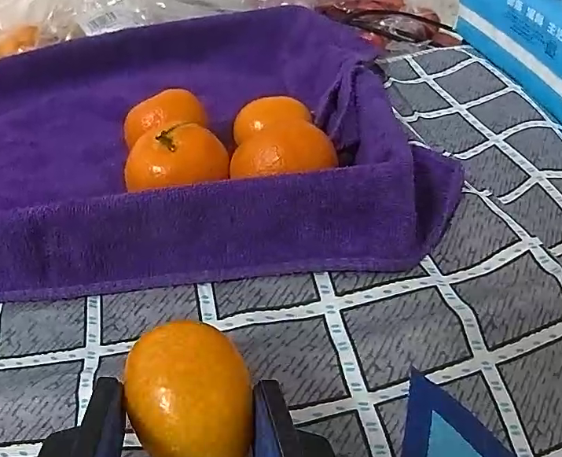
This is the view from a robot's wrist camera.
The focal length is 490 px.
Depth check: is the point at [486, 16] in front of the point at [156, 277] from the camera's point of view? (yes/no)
no
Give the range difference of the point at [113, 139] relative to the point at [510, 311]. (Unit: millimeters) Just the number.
98
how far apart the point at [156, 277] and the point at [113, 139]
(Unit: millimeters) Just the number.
115
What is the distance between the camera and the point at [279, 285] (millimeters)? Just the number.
172
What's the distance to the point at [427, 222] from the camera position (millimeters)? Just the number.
185
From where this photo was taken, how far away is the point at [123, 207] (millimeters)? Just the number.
158
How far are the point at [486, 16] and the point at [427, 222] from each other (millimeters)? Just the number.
197
